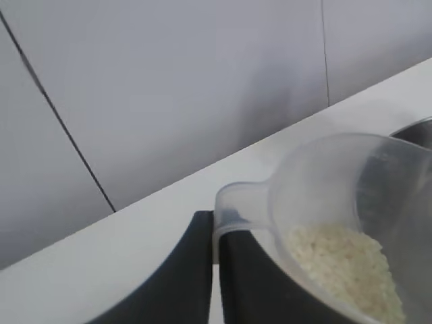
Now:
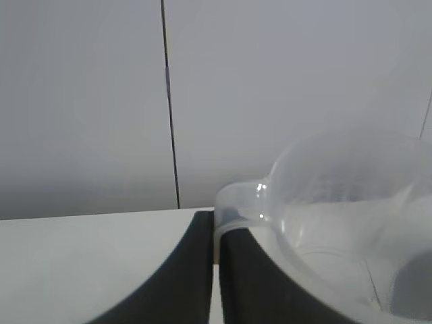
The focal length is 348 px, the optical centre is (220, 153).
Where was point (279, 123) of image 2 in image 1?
[189, 83]
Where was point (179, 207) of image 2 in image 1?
[115, 210]
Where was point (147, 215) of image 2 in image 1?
[79, 233]
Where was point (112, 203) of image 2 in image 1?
[35, 235]
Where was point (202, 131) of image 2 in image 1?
[108, 119]
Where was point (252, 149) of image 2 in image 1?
[171, 120]
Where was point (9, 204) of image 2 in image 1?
out of view
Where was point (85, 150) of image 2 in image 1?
out of view
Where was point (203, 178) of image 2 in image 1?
[130, 170]
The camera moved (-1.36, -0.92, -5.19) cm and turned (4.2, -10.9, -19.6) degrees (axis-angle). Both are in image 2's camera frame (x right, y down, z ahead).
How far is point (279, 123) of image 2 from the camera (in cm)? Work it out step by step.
In image 1: (189, 83)
Lens distortion: small
Without the rotation = (189, 83) rotated by (-4.2, 10.9, 19.6) degrees = (275, 113)
Disparity in y = 113 - 123 = -10 px
Pixels from centre = 113 - 153 = -40 px
Depth = (focal length * move down - pixels from centre * move ahead) / disparity = (348 * (-0.92) - (-40) * (-5.19)) / (-10) = (-320.16 - 207.6) / (-10) = -527.76 / (-10) = 52.8 cm
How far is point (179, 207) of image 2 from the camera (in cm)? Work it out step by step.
In image 1: (115, 210)
Lens distortion: small
Without the rotation = (115, 210) rotated by (-4.2, 10.9, 19.6) degrees = (166, 207)
Disparity in x = 166 - 179 = -13 px
Pixels from centre = 166 - 220 = -54 px
Depth = (focal length * move right - pixels from centre * move ahead) / disparity = (348 * (-1.36) - (-54) * (-5.19)) / (-13) = (-473.28 - 280.26) / (-13) = -753.54 / (-13) = 58.0 cm
